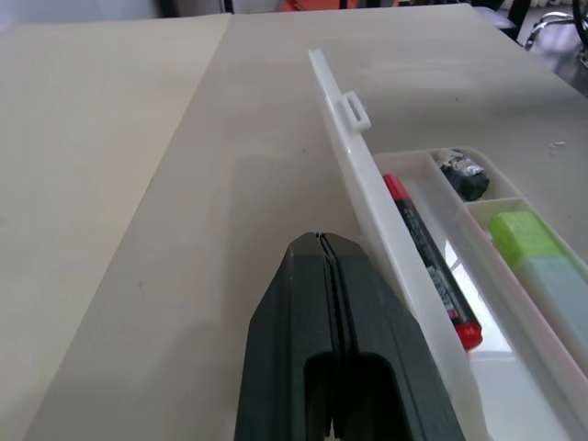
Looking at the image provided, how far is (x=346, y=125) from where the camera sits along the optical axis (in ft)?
0.414

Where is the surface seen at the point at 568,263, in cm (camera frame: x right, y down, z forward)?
(13.1, 2.0, 17.0)

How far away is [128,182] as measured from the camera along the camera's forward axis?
0.263 metres

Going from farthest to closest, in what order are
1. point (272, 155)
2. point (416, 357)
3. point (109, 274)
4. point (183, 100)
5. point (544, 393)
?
point (183, 100)
point (272, 155)
point (109, 274)
point (544, 393)
point (416, 357)

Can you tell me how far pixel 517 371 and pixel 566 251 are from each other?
2.71 inches

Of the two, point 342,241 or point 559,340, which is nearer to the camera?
point 342,241

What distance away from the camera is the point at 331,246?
81mm

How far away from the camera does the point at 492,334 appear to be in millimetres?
160

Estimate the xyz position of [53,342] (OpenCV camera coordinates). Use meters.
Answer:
(-0.115, 0.058, 0.173)

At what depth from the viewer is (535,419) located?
0.440ft

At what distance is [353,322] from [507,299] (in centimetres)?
14.4

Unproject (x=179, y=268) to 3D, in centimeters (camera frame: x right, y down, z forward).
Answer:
(-6.2, 2.6, 20.0)

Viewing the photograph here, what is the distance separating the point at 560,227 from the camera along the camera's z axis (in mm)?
211

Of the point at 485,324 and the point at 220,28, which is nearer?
the point at 485,324

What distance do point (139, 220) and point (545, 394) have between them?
9.02 inches

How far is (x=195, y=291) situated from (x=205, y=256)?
0.024 m

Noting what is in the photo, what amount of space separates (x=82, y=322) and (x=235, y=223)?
0.096 m

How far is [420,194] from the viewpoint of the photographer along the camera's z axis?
229 millimetres

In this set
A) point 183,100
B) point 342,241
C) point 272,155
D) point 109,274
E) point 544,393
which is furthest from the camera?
point 183,100

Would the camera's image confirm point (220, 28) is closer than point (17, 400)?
No

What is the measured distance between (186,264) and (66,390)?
0.257 ft

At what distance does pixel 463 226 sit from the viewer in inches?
8.07

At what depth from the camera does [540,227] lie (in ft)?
0.616
